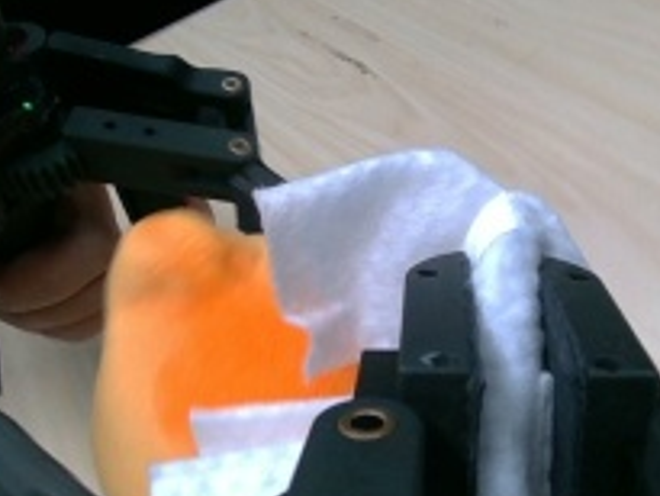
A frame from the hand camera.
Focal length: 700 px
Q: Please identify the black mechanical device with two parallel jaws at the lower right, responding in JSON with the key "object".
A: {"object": "gripper"}
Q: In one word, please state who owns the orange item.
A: Unknown
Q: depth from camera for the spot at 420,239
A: Approx. 0.122 m.
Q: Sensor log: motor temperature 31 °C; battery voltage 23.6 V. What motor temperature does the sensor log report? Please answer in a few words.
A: 31 °C
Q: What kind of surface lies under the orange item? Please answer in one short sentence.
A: A light wood-grained surface lies under the orange item.
